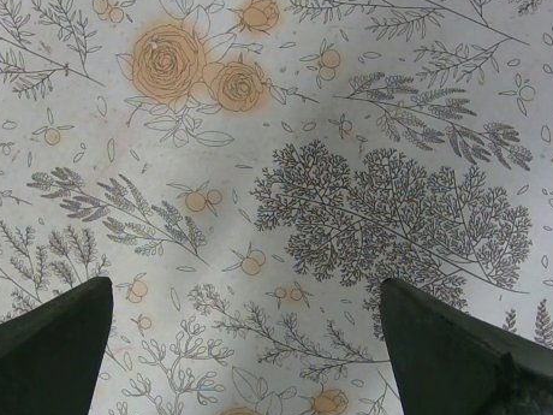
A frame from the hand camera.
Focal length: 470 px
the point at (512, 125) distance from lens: 26 cm
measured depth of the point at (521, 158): 26 cm
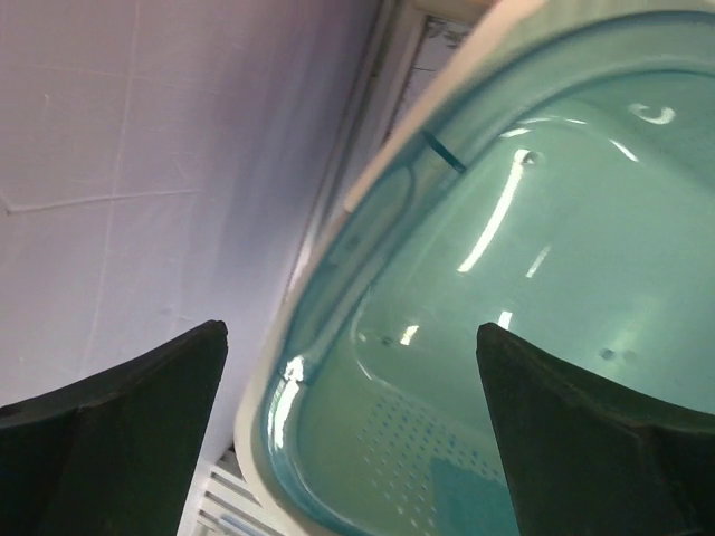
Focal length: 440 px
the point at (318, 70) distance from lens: 30 cm
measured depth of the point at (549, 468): 9 cm
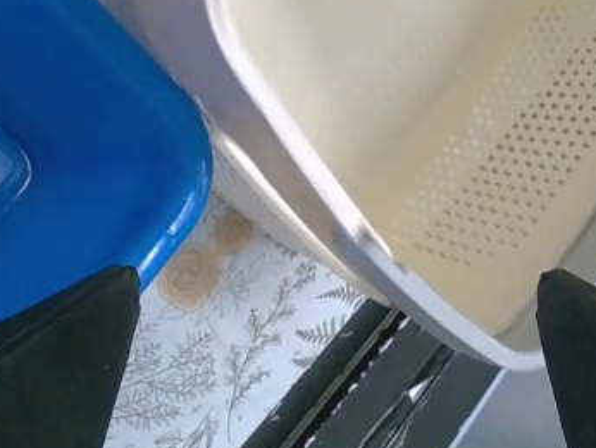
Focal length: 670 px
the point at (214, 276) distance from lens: 44 cm
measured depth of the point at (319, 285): 48 cm
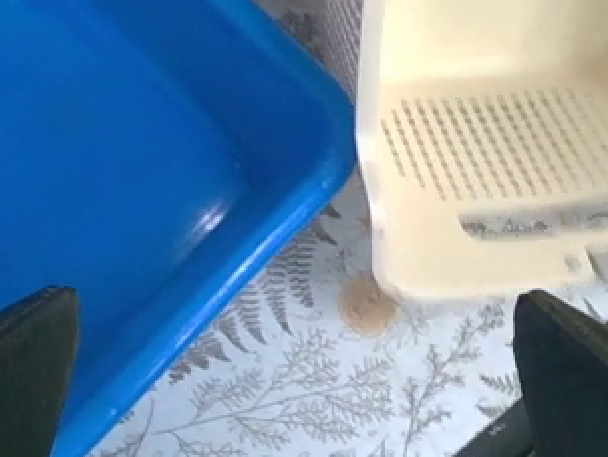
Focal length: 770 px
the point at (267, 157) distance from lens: 49 cm
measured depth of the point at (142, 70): 52 cm
